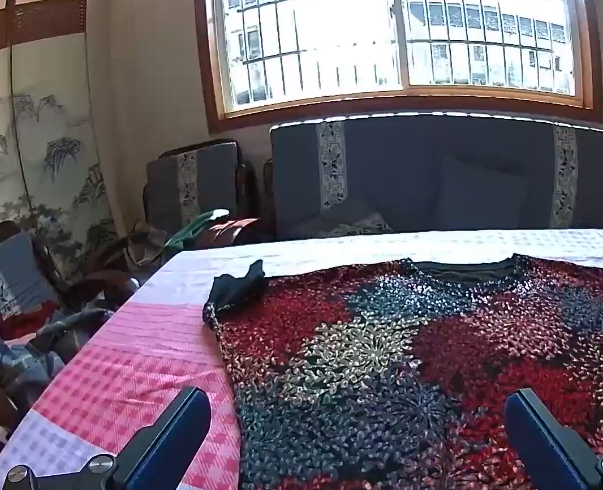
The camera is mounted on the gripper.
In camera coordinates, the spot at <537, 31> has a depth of 1.29 meters.
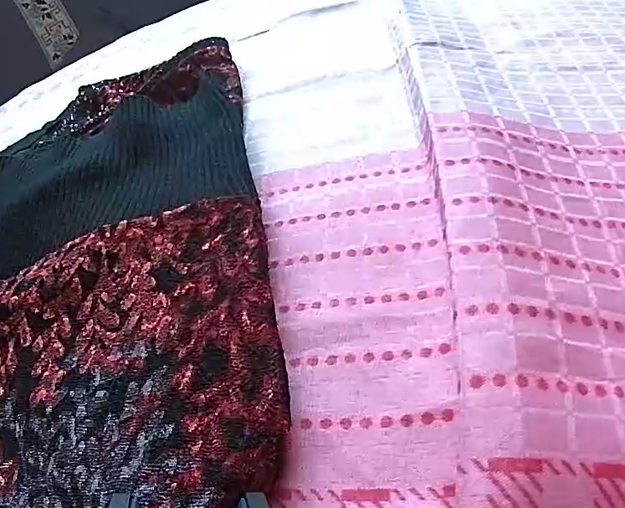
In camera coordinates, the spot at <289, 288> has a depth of 0.17 meters.
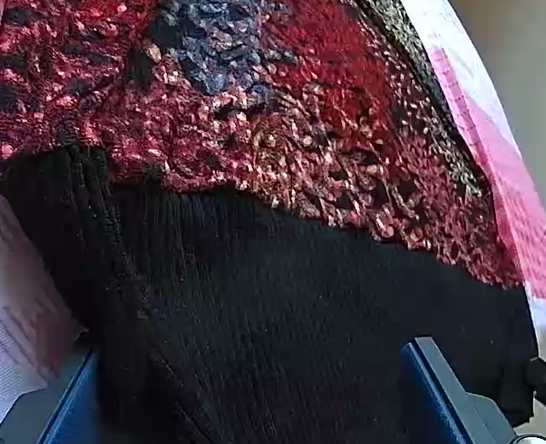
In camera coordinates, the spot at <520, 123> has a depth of 1.73 meters.
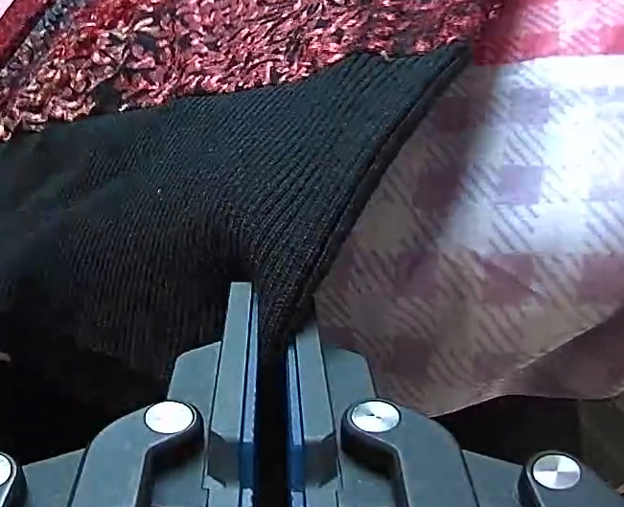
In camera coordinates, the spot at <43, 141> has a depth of 0.27 meters.
